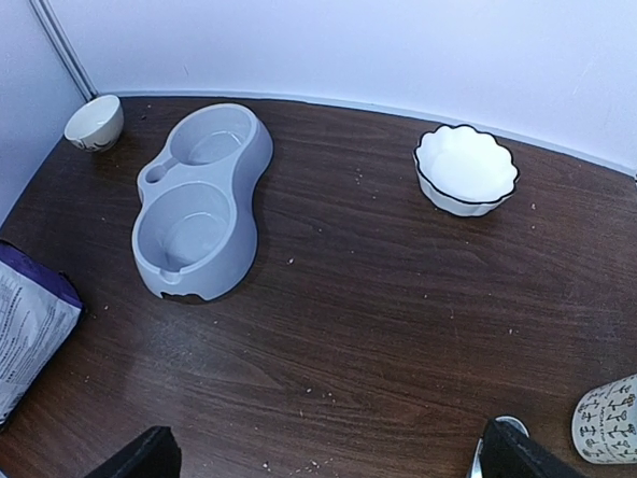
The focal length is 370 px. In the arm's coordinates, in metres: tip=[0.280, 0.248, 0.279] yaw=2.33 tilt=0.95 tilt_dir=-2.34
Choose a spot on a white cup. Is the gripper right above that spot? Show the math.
White cup: pixel (618, 417)
Spot straight below the gripper: (350, 452)
Gap right in the picture ≈ 0.241 m
Gap up in the picture ≈ -0.009 m (as if seen from straight overhead; perspective puts the point's pixel above the landing spot)
Picture right, in the arm's axes = (cos(yaw), sin(yaw)) = (cos(2.33), sin(2.33)) = (-0.688, 0.725)
Picture up, in the arm's axes = (-sin(yaw), cos(yaw)) = (-0.725, -0.688)
Move = gap right × picture right + gap up × picture up = 0.241 × (-0.688, 0.725) + (-0.009) × (-0.725, -0.688) = (-0.159, 0.181) m
Target = tip + move = (0.280, 0.248) + (-0.159, 0.181) = (0.121, 0.429) m
Distance to move = √((-0.159)² + 0.181²) = 0.241 m
Lined up (within 0.02 m)? 0.241 ≥ 0.02, so no
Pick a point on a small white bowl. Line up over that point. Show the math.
Small white bowl: pixel (467, 174)
Spot straight below the gripper: (350, 452)
Gap right in the picture ≈ 0.172 m
Gap up in the picture ≈ 0.321 m
Picture right, in the arm's axes = (cos(yaw), sin(yaw)) = (cos(2.33), sin(2.33)) = (-0.688, 0.725)
Picture up, in the arm's axes = (-sin(yaw), cos(yaw)) = (-0.725, -0.688)
Move = gap right × picture right + gap up × picture up = 0.172 × (-0.688, 0.725) + 0.321 × (-0.725, -0.688) = (-0.351, -0.096) m
Target = tip + move = (0.280, 0.248) + (-0.351, -0.096) = (-0.071, 0.152) m
Distance to move = √((-0.351)² + (-0.096)²) = 0.364 m
Lined up to begin with (within 0.02 m)? 0.364 ≥ 0.02, so no
